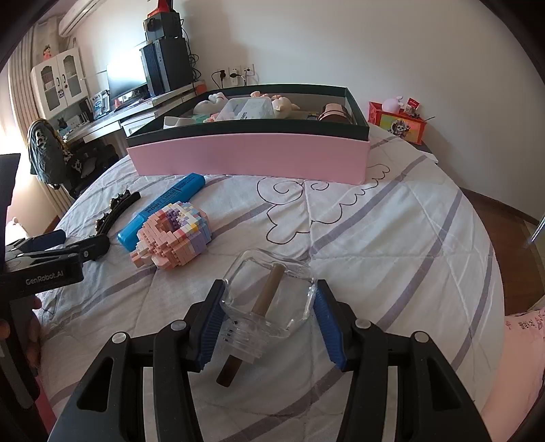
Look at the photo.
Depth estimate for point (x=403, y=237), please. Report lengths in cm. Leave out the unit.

13.5

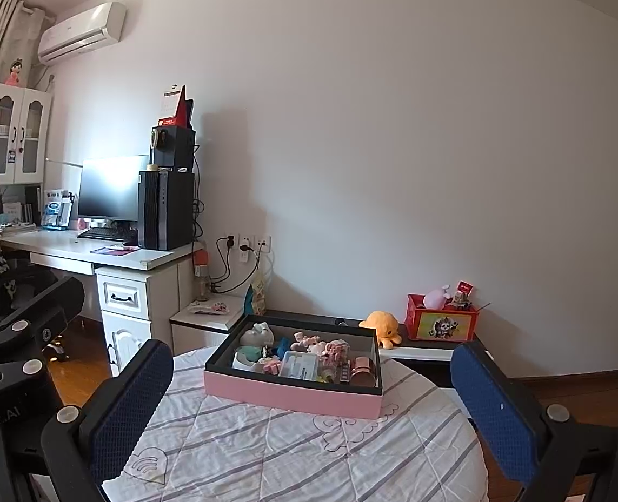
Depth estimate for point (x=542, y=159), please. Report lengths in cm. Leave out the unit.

147.1

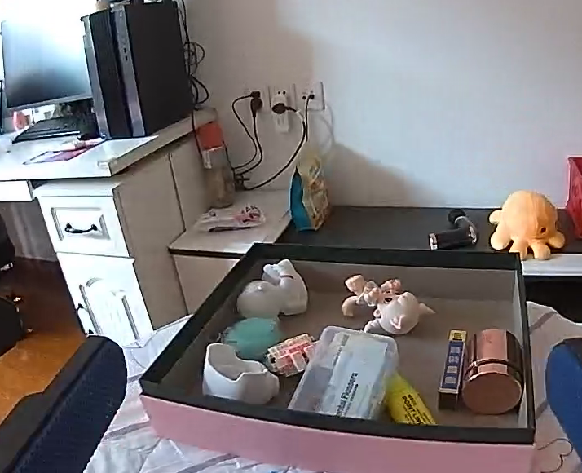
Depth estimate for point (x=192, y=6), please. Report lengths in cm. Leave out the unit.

147.8

